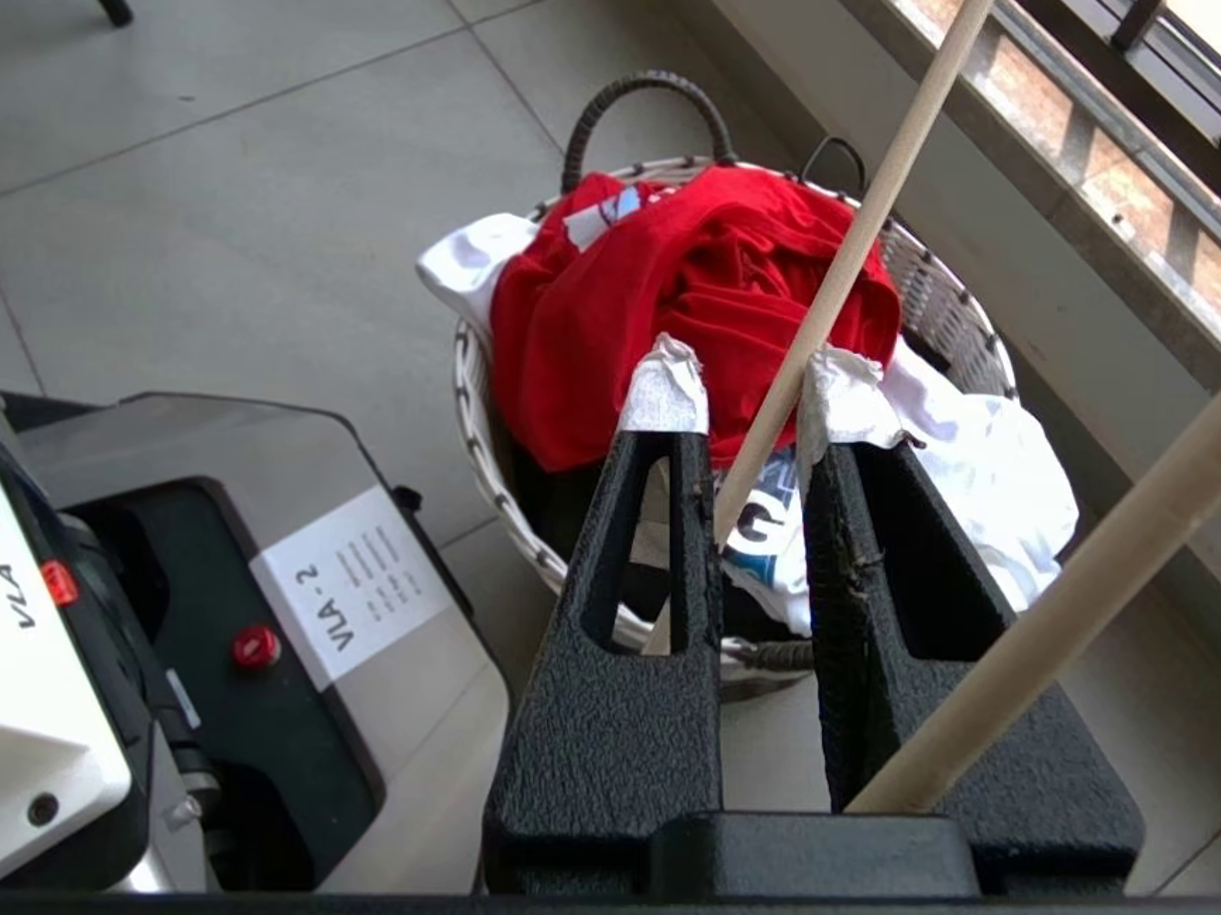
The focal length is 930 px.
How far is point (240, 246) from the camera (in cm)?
99.2
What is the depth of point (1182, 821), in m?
0.822
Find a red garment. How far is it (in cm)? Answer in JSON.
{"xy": [705, 268], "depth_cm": 53.9}
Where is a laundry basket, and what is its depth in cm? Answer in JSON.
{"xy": [949, 332], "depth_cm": 64.6}
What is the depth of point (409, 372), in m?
0.946
